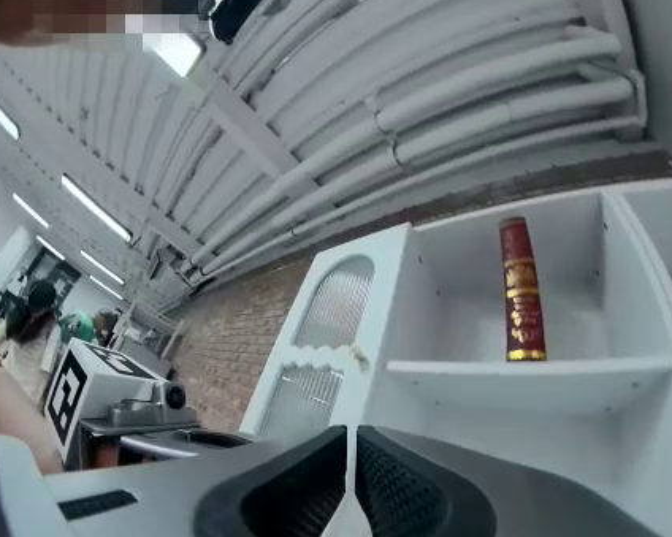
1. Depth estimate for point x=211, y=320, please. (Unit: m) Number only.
2.082
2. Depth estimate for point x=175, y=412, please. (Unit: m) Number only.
0.144
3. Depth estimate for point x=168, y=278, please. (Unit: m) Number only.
3.397
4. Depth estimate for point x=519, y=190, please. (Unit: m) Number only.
0.819
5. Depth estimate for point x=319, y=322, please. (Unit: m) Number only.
0.506
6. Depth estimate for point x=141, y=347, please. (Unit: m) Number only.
1.766
